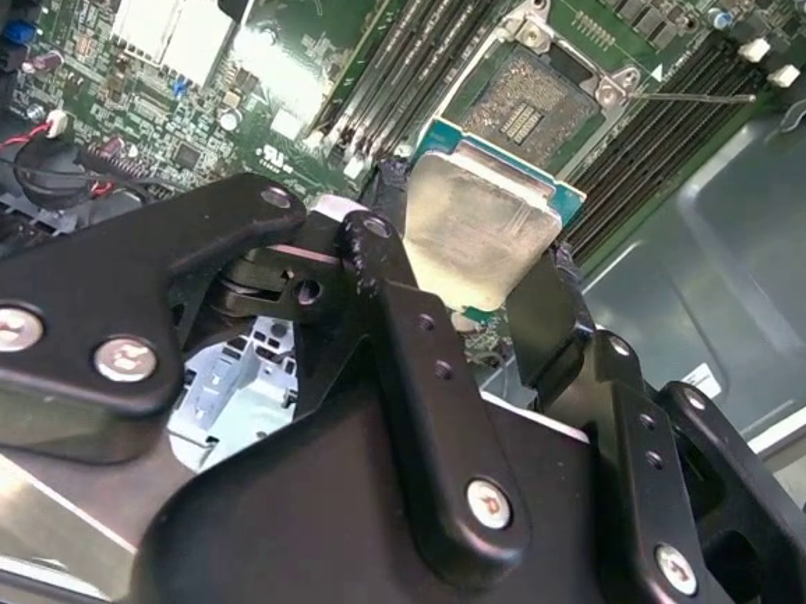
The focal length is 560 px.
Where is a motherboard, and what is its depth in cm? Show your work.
Pixel: (540, 42)
Opposite edges: (16, 97), (770, 97)
Span in pixels = 770 - 16 = 754 px
Actual span: about 36.8 cm
Distance = focal length * actual span / span in pixels = 560 * 36.8 / 754 = 27.3 cm
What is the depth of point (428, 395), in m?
0.072
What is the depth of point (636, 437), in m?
0.087
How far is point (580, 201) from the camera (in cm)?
14.5
